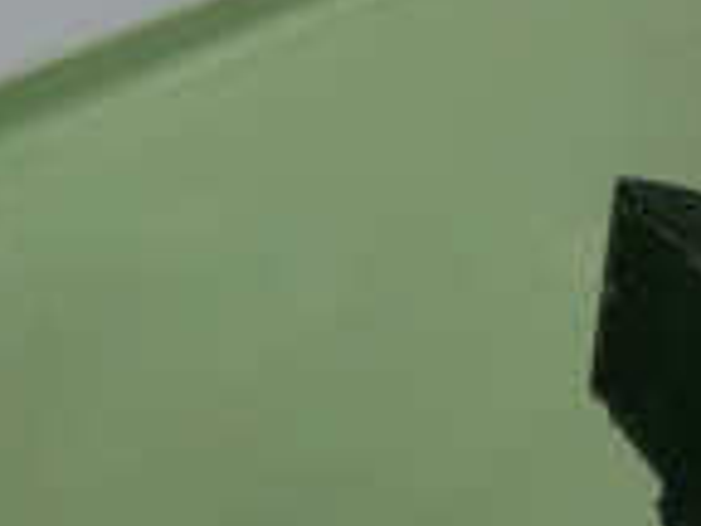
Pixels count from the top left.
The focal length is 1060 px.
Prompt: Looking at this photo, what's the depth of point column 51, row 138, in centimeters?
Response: In camera coordinates, point column 51, row 138 has a depth of 22.6 centimeters.

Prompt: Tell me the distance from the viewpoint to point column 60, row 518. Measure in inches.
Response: Point column 60, row 518 sits 6.7 inches from the camera.

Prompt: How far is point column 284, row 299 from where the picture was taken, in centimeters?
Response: Point column 284, row 299 lies at roughly 20.8 centimeters from the camera.

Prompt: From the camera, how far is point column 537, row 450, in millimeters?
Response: Along the camera's viewing axis, point column 537, row 450 is 195 millimeters out.

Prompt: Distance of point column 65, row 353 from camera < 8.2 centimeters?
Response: no

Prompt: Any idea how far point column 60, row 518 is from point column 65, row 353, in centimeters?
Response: distance from point column 60, row 518 to point column 65, row 353 is roughly 3.3 centimeters

